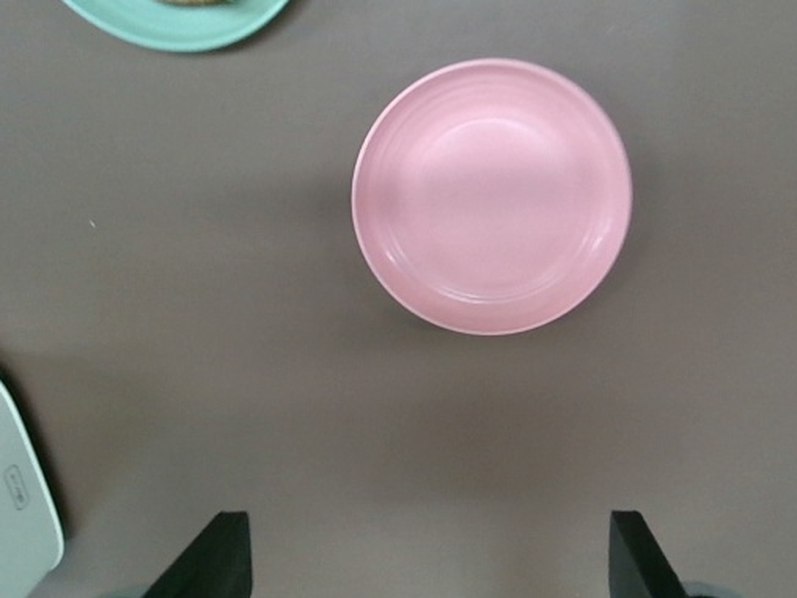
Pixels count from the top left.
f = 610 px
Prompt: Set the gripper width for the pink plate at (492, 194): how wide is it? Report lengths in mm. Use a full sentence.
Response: The pink plate at (492, 194) measures 200 mm across.

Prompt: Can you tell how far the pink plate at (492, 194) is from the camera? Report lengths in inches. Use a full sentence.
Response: The pink plate at (492, 194) has a depth from the camera of 17.7 in.

